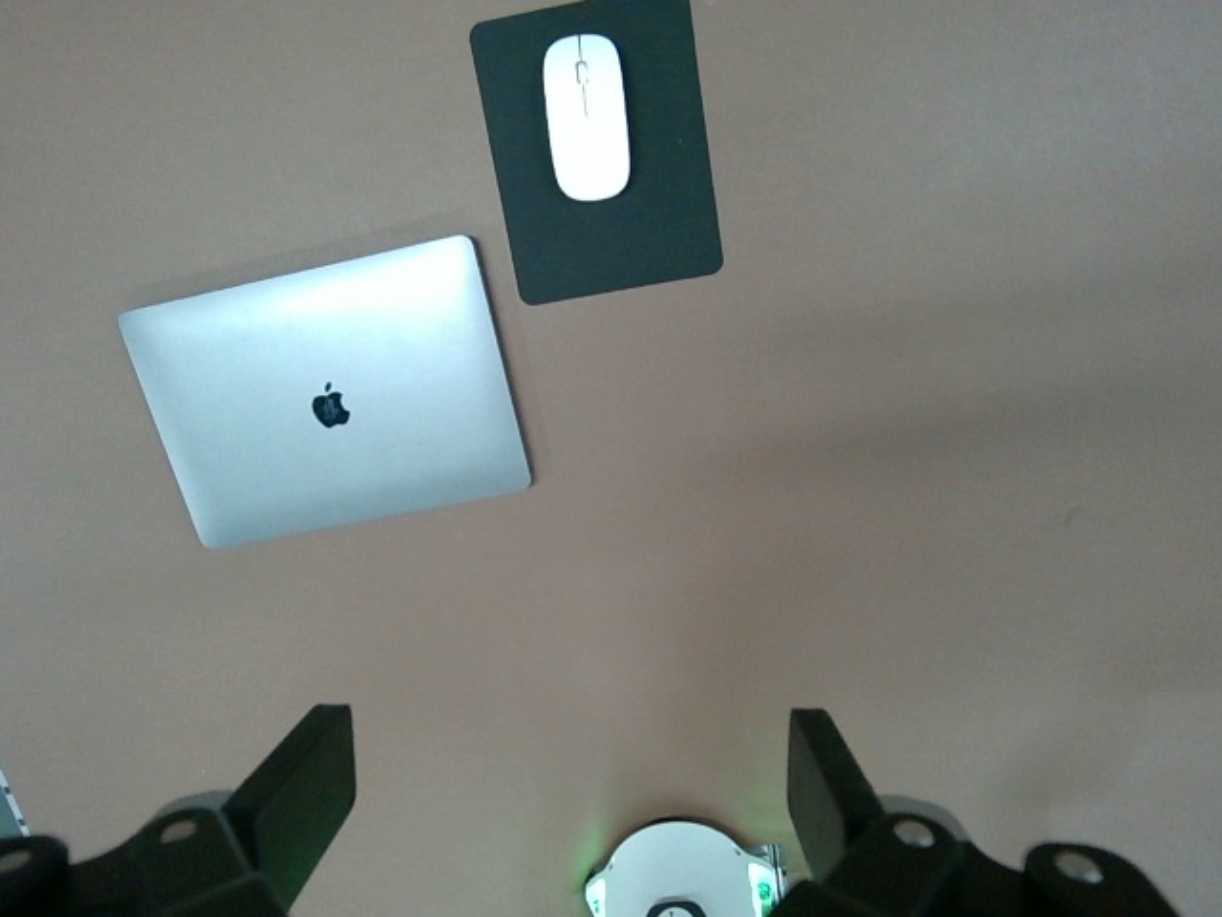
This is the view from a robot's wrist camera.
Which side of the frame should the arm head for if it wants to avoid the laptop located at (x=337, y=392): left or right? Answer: Right.
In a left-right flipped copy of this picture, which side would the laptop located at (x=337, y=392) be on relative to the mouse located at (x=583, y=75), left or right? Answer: Right.
